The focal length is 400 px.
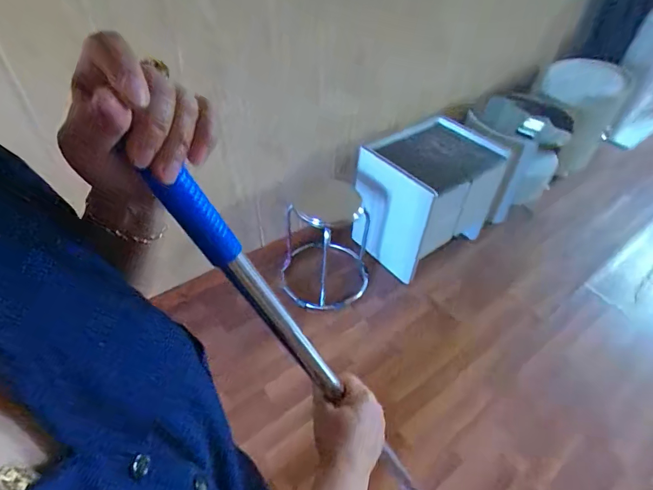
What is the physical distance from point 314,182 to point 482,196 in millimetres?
703

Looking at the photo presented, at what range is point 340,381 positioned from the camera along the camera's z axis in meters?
0.432

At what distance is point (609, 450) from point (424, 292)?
0.769 metres

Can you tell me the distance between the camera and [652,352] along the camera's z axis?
5.120 feet

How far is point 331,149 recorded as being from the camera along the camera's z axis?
1.595 m

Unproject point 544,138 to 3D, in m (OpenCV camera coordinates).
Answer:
(0.986, -0.482, 1.802)

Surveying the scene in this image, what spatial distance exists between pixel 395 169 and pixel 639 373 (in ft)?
4.004

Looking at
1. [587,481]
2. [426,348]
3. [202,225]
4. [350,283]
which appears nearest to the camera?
[202,225]

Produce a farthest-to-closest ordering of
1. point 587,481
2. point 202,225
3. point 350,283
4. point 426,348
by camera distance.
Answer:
point 350,283, point 426,348, point 587,481, point 202,225

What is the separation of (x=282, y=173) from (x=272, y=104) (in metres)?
0.282

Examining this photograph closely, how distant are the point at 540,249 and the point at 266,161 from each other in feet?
3.898

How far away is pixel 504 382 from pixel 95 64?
1.835 m

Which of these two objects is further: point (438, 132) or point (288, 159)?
point (438, 132)

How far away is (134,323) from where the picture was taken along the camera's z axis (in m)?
0.270

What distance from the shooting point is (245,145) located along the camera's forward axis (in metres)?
1.423

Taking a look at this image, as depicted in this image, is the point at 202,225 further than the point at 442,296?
No

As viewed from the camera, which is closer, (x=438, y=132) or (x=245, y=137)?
(x=245, y=137)

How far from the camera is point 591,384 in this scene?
5.057ft

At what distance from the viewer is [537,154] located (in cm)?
188.0

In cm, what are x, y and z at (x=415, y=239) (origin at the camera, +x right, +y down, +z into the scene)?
(36.3, -2.3, 163.0)

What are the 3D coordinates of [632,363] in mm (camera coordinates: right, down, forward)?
(1192, 461, 1556)

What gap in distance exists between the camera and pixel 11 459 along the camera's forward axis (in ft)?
0.588

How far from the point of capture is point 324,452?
37.2cm
